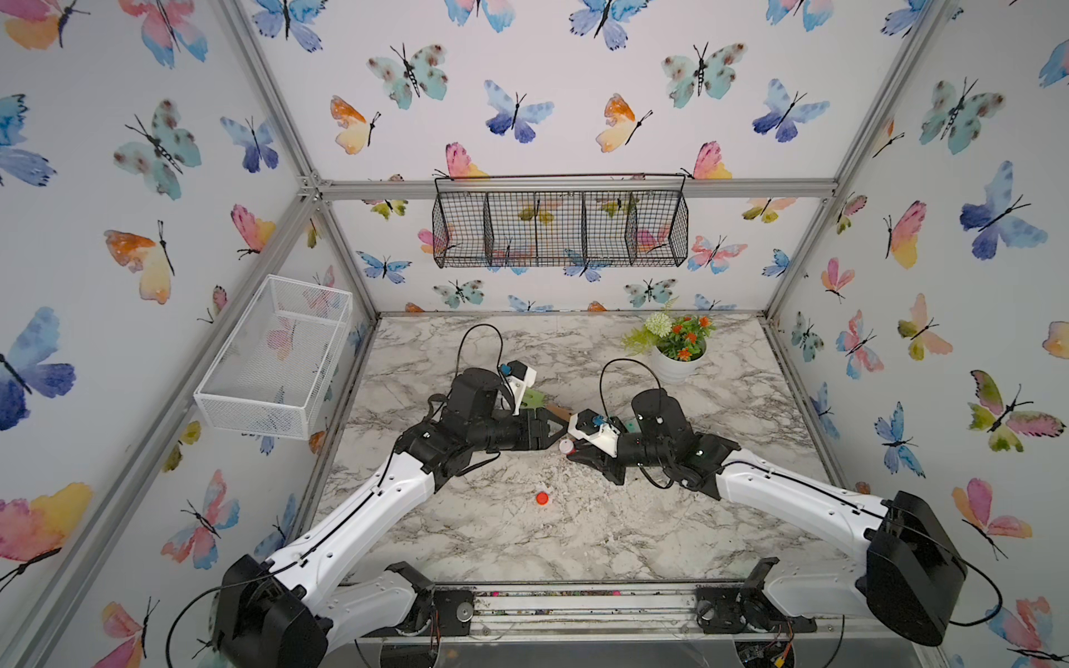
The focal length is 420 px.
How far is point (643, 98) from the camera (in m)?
0.835
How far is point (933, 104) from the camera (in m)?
0.734
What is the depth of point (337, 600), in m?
0.516
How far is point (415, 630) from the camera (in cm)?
66.5
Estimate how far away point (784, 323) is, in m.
1.237
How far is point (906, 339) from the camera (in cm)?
78.9
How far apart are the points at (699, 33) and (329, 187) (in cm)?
81.1
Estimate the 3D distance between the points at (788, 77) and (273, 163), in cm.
102.9
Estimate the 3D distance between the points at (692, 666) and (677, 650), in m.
0.031
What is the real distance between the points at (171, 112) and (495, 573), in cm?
93.4
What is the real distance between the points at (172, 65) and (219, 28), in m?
0.130
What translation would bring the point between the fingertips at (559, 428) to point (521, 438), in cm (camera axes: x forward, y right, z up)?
-8.3, -6.1, -0.1
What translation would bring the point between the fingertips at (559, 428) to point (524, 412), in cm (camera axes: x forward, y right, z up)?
-8.7, -5.6, 4.1
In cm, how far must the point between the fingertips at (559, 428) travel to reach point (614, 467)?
11.9
